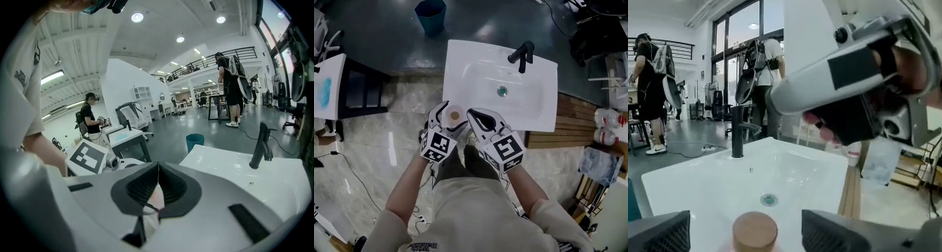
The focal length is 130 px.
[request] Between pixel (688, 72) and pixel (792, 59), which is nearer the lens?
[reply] Pixel (792, 59)
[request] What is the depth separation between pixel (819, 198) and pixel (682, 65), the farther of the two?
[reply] Roughly 412 cm
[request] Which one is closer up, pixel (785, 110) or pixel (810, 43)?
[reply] Pixel (785, 110)
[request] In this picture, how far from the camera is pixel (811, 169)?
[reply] Roughly 44 cm
